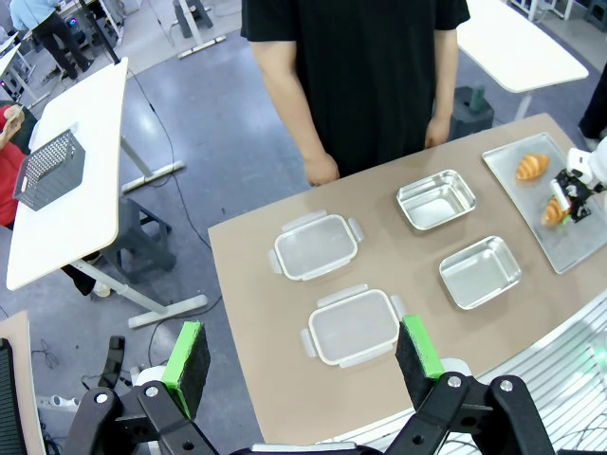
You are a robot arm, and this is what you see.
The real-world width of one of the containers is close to 0.123m.
